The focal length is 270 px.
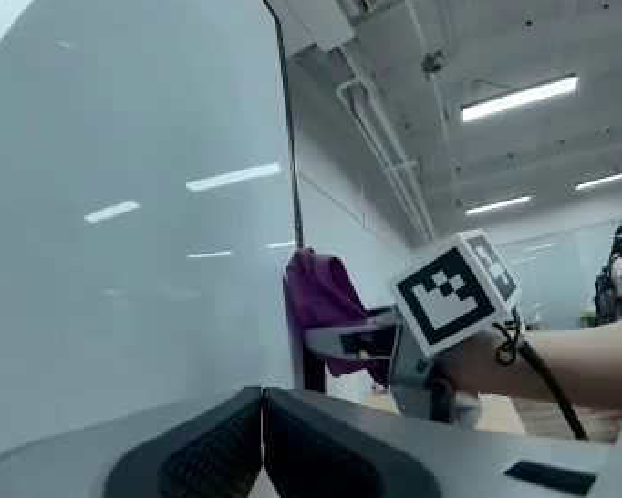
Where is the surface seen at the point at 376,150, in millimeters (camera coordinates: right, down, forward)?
(666, -971, 2689)

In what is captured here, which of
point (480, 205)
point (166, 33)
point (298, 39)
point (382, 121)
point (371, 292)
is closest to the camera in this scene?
point (166, 33)

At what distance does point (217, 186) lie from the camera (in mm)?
221

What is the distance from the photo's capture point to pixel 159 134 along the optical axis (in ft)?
0.54

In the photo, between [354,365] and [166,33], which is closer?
[166,33]

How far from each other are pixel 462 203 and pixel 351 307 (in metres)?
5.49

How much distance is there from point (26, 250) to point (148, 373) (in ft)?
0.31

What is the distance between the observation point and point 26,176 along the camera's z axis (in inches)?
3.28

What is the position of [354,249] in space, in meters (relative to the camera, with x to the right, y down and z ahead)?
(0.410, -0.001, 2.608)

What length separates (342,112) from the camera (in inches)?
115.53

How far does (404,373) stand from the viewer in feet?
0.66

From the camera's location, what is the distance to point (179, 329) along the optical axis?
16.1cm

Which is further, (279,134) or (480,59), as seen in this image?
(480,59)

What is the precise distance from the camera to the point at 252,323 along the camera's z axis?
23.7 centimetres

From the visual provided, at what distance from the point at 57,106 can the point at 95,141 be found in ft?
0.09

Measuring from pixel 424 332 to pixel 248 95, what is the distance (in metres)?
0.31

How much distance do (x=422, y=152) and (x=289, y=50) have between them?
3.17 metres

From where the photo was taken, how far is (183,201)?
0.594 feet

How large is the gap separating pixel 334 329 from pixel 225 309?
106 millimetres

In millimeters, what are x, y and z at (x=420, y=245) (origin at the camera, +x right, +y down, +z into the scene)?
(2208, -76, 5544)

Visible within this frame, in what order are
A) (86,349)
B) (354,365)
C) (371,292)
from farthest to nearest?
1. (371,292)
2. (354,365)
3. (86,349)

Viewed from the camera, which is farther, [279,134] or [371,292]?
[371,292]

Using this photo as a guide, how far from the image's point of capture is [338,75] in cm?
204.7
